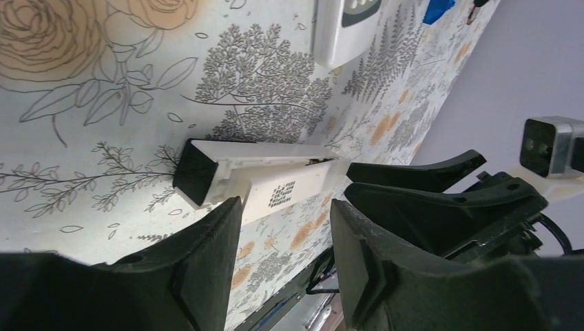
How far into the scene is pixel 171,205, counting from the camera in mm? Around 161 mm.
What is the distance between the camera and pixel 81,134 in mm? Around 105 mm.
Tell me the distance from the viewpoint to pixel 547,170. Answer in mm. Around 218 mm.
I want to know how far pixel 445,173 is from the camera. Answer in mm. Around 267 mm.
